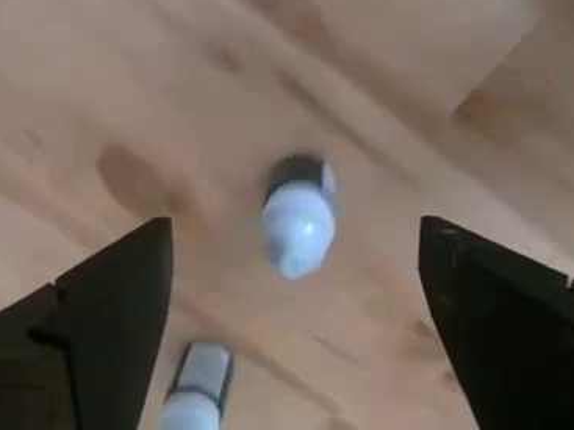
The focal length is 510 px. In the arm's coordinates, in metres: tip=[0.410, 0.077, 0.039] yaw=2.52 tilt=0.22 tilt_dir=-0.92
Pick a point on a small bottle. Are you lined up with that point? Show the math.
Small bottle: at (299, 205)
Spot straight below the gripper: (305, 224)
Offset right in the picture ≈ -0.002 m
Offset up in the picture ≈ 0.003 m
Picture right, in the arm's axes = (cos(yaw), sin(yaw)) = (cos(2.52), sin(2.52)) = (-0.813, 0.582)
Picture up, in the arm's axes = (-sin(yaw), cos(yaw)) = (-0.582, -0.813)
Move = offset right × picture right + offset up × picture up = -0.002 × (-0.813, 0.582) + 0.003 × (-0.582, -0.813) = (0.000, -0.004) m
Goal = tip + move = (0.410, 0.077) + (0.000, -0.004) = (0.410, 0.073) m
Length of the move = √(0.000² + (-0.004)²) = 0.004 m
Lined up (within 0.02 m)? 0.004 < 0.02, so yes
